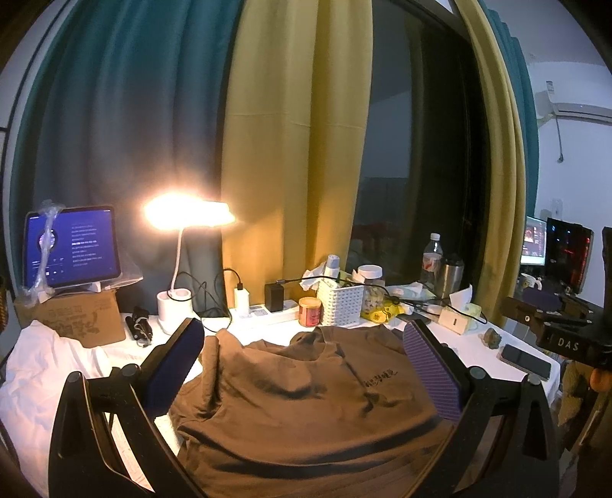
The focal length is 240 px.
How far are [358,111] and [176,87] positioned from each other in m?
0.415

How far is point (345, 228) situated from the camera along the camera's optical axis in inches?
22.93

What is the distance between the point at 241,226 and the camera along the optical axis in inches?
20.78

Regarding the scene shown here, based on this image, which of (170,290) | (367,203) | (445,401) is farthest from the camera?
(367,203)

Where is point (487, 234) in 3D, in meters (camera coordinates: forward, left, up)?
(0.701, -0.698, 0.072)

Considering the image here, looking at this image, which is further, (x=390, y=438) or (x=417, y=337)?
(x=390, y=438)

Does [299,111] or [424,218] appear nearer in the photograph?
[299,111]

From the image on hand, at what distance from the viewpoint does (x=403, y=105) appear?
994mm

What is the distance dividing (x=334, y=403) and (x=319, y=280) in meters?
0.320

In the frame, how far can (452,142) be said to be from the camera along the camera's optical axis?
3.022ft

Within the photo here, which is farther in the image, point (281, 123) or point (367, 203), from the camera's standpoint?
point (367, 203)

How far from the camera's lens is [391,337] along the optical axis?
0.506 metres

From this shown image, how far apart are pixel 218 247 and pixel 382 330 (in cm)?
44.5

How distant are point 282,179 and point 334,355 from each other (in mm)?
389

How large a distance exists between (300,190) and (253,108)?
0.239 metres

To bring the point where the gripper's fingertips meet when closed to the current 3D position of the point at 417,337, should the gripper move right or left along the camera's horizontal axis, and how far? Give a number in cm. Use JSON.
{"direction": "right", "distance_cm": 5.0}

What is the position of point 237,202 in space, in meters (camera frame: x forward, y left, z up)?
(0.505, 0.151, 0.114)

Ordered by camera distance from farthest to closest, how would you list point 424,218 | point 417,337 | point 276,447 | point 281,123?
point 424,218 → point 281,123 → point 276,447 → point 417,337

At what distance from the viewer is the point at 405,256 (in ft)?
3.522

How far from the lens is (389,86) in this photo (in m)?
0.931

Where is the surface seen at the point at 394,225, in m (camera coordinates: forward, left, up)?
(1.060, -0.426, 0.136)

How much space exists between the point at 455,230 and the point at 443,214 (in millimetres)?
102

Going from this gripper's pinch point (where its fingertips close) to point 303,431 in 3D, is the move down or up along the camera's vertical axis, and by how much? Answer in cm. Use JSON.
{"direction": "down", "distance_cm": 22.3}

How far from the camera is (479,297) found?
0.732m

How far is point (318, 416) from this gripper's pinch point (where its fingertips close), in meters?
0.276

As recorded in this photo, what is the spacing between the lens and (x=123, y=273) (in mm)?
374

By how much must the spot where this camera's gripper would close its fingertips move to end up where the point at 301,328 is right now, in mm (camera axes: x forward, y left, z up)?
(439, 7, -153)
